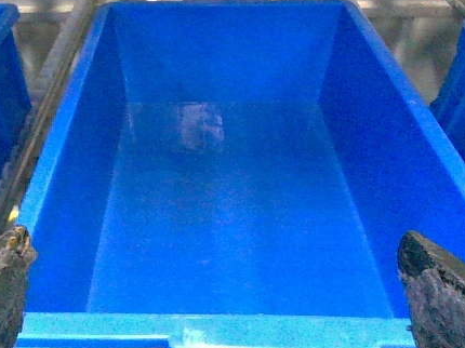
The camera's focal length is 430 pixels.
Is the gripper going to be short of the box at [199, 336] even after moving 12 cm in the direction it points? Nope
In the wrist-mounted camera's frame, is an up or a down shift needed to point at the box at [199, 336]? Go down.
